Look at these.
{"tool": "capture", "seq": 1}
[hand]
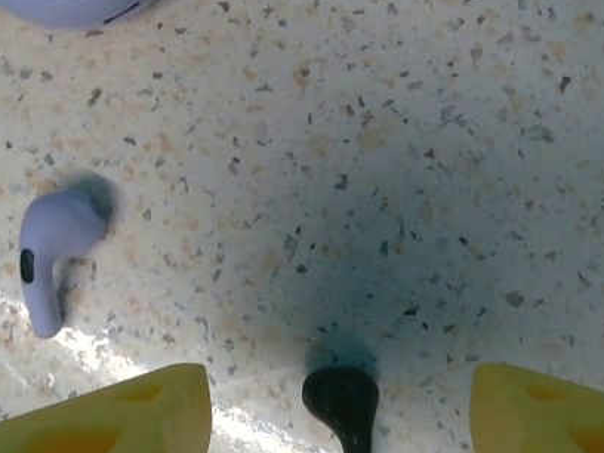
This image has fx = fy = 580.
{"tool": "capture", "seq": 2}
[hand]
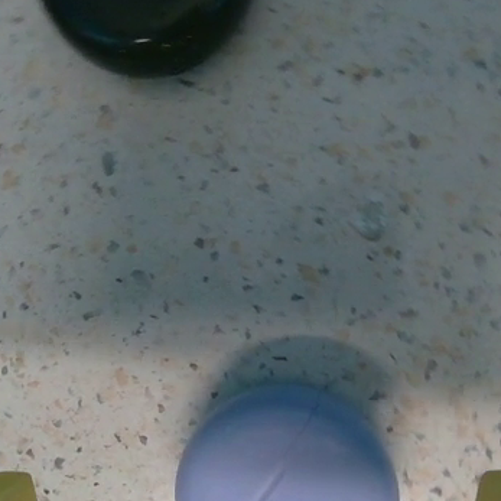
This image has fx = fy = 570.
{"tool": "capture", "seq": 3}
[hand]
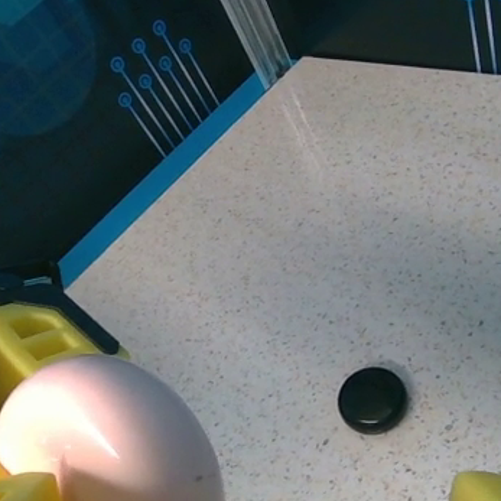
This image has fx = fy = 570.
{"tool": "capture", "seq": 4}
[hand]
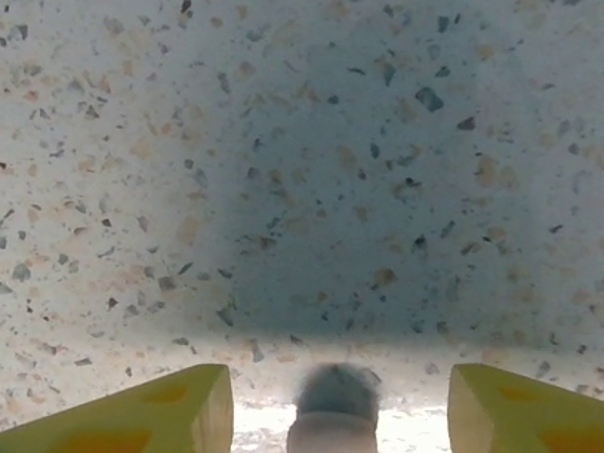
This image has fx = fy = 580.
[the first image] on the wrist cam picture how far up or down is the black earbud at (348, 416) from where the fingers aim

2.8 cm down

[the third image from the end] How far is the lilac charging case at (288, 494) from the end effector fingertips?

2.7 cm

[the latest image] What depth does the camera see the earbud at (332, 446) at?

10.4 cm

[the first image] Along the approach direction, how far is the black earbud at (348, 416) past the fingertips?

2.0 cm

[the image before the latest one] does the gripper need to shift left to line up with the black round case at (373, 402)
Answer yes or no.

no

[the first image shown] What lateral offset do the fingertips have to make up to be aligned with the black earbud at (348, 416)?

0.2 cm right

